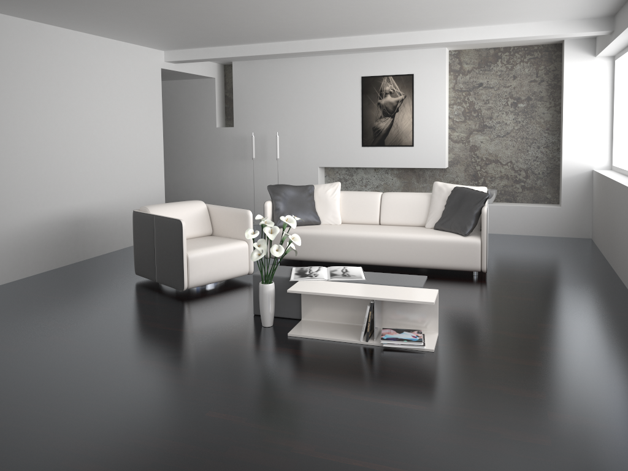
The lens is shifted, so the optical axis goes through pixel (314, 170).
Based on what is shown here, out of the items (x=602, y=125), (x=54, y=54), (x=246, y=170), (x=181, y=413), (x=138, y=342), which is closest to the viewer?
(x=181, y=413)

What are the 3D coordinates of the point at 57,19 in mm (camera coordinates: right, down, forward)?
(-2484, -1468, 5238)

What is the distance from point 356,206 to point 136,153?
2876 millimetres

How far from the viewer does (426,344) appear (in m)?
3.43

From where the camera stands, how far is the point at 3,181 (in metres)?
5.01

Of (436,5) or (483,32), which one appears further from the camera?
(483,32)

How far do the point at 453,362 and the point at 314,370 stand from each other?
2.71 feet

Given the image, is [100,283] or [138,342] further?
[100,283]

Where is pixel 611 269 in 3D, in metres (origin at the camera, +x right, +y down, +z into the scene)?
(2.91, 0.97, 5.28)

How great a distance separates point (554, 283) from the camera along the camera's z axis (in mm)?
4839

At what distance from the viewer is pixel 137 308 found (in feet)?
14.0

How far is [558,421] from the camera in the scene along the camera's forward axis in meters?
2.53

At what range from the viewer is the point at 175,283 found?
15.1ft

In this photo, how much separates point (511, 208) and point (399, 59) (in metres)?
2.51

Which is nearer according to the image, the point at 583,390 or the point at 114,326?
the point at 583,390

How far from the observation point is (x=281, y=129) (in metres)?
8.19

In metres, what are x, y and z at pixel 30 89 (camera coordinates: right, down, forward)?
(-2.77, -0.79, 5.28)

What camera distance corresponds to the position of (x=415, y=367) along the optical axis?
10.3 ft

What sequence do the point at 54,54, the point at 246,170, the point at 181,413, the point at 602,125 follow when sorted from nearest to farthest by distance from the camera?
the point at 181,413 < the point at 54,54 < the point at 602,125 < the point at 246,170

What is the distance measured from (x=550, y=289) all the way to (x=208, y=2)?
12.6 ft

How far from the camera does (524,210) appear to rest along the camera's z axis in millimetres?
7071

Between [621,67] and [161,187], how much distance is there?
6.00 metres

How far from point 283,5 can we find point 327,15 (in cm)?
57
